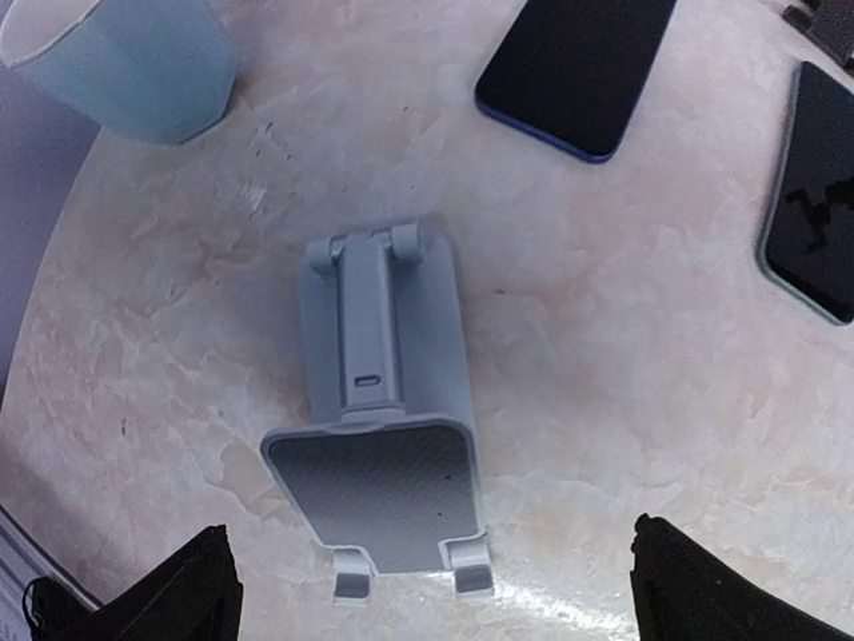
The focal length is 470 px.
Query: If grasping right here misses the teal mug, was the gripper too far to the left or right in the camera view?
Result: right
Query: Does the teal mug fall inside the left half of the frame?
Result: yes
